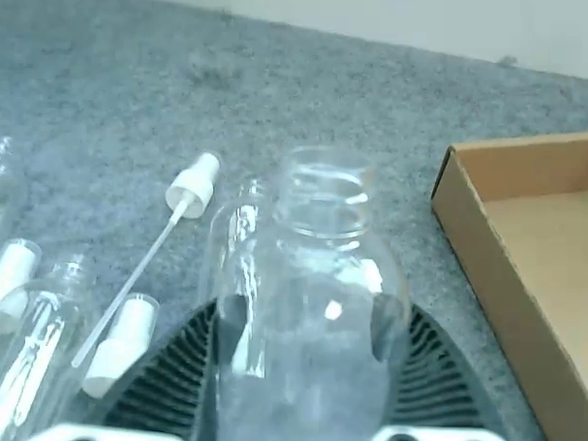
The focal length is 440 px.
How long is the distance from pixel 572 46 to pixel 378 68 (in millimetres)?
154

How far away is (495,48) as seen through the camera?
36.9 centimetres

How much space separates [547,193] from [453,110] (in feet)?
0.319

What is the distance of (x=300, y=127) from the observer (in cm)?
31.0

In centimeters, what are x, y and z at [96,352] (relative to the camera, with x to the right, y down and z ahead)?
(-8.1, 5.4, 18.2)

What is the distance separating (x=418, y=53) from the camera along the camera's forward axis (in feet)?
1.256

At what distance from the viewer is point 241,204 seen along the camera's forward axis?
10.14 inches

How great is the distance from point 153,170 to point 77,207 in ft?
0.161

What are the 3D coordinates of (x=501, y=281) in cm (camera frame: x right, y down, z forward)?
(9.2, 2.7, 19.3)

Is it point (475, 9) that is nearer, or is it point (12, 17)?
point (475, 9)

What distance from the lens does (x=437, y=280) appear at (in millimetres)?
225

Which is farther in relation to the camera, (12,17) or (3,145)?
(12,17)

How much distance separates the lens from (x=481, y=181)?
24.6 centimetres

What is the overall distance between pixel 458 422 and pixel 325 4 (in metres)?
0.389

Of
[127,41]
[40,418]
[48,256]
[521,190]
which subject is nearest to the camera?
[40,418]

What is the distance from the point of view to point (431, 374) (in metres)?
0.095

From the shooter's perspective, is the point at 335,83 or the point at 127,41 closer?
the point at 335,83

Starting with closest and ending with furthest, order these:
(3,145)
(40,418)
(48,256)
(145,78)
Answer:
(40,418), (48,256), (3,145), (145,78)

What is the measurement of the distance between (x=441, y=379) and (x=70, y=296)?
18.6cm

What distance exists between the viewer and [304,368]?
10.4 centimetres

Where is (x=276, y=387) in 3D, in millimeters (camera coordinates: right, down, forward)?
(-4, 40, 105)

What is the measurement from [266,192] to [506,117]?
0.626ft

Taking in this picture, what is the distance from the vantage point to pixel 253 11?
422 millimetres
